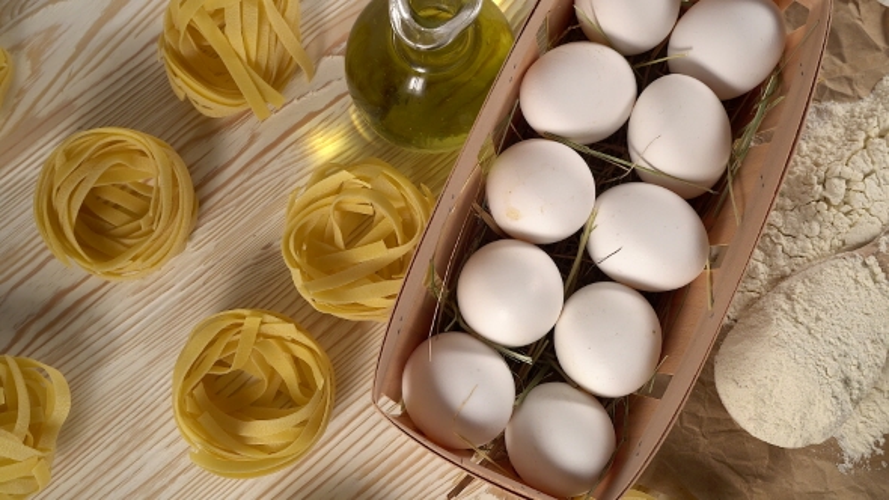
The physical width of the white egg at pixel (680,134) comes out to 42 mm.
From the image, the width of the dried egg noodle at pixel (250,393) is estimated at 73 mm.
